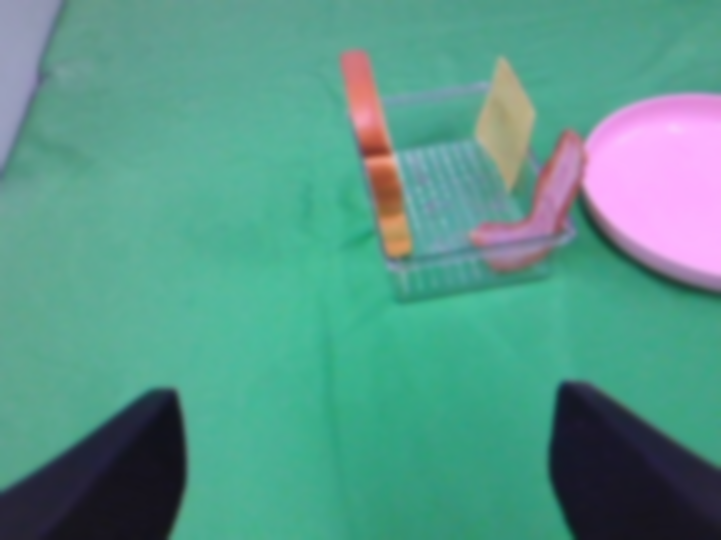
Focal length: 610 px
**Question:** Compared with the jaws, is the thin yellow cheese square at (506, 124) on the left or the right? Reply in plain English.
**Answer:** In this image, the thin yellow cheese square at (506, 124) sits on the gripper's right.

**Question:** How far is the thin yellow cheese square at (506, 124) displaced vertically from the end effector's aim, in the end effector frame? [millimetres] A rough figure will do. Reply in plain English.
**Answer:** Measured in the wrist cam image, the thin yellow cheese square at (506, 124)'s vertical distance from the end effector's aim line is 5 millimetres up.

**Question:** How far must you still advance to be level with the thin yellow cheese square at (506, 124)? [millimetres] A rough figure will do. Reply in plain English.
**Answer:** Moving straight along its axis, the tool tip reaches the level of the thin yellow cheese square at (506, 124) after 408 millimetres.

